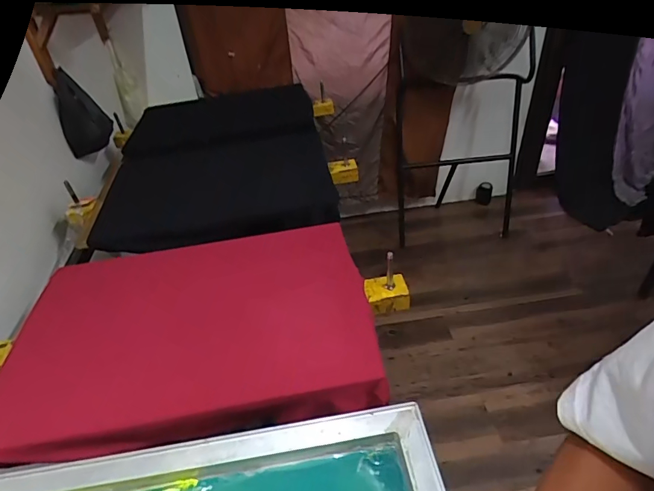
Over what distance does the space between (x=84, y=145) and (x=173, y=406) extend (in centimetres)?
104.0

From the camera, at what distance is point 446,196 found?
7.969 feet

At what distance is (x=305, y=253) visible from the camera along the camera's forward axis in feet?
2.714

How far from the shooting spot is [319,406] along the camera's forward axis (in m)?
0.638

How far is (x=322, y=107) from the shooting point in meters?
1.494

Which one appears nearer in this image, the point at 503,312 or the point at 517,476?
the point at 517,476

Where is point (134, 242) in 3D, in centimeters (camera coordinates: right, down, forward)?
(-58.0, -1.0, 128.6)

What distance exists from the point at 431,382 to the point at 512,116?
5.973 ft

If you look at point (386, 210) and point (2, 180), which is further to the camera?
point (386, 210)

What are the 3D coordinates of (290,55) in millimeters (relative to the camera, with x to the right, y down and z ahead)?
(-144, -755, 1703)

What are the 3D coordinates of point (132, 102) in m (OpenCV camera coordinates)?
(-0.812, -0.595, 1.784)

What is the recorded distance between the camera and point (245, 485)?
522mm

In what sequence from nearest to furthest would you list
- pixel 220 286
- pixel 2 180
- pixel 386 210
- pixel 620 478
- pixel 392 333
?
pixel 620 478 < pixel 220 286 < pixel 2 180 < pixel 392 333 < pixel 386 210

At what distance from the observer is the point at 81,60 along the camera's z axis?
1398 mm

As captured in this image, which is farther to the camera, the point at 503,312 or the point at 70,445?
the point at 503,312

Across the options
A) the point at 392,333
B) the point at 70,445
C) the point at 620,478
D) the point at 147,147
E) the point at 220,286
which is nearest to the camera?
the point at 620,478

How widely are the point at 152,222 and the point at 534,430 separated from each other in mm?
1415

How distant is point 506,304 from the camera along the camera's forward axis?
1.881 metres

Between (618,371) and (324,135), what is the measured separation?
1688 millimetres

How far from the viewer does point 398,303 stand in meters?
0.791

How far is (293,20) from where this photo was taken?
1.604m

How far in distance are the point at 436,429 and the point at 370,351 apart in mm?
945

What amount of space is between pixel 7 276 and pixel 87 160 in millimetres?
515
